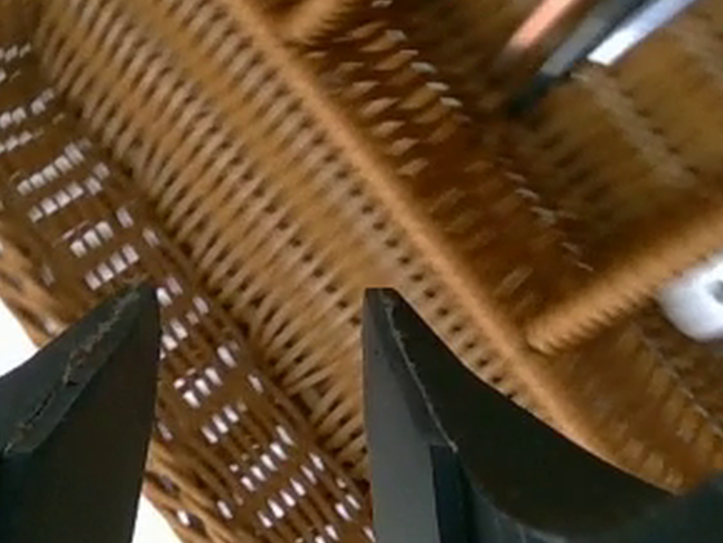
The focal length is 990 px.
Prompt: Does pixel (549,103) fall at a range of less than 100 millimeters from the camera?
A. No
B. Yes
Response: A

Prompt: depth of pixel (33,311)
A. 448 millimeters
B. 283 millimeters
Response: B

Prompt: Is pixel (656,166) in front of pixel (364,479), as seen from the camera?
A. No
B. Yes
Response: B

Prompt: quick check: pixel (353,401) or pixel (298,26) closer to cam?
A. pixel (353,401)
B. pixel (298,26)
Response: B

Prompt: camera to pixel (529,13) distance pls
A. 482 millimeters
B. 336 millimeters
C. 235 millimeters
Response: C

